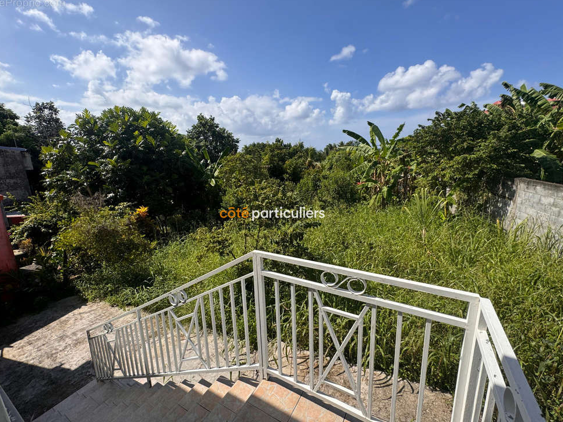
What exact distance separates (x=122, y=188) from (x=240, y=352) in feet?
23.6

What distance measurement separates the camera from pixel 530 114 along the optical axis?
6051 millimetres

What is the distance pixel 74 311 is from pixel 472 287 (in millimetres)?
7136

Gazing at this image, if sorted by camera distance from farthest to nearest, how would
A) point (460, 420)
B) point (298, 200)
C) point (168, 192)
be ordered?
point (168, 192)
point (298, 200)
point (460, 420)

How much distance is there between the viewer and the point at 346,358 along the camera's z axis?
2.78m

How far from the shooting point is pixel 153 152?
881cm

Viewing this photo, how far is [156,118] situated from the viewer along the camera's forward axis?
361 inches

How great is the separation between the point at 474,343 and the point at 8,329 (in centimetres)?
764

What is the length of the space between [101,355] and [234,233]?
8.56 feet

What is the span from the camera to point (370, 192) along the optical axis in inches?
331

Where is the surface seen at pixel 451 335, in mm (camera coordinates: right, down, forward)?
(1573, 1164, 2453)

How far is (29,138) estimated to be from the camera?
57.8 ft

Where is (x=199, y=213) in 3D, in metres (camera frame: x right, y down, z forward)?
(-3.20, 0.08, 9.86)

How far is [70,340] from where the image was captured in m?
4.51

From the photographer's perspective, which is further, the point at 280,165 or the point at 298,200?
the point at 280,165

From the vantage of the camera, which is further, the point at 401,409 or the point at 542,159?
the point at 542,159

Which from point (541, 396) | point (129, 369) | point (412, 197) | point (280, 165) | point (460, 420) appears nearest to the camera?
point (460, 420)

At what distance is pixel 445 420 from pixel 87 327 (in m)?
5.75

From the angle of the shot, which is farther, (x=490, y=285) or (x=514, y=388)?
(x=490, y=285)

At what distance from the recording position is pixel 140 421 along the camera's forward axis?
2389 mm

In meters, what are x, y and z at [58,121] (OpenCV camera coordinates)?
(-20.93, -8.37, 23.54)

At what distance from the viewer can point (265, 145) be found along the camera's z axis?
16037mm

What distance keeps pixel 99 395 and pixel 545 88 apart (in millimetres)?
11066
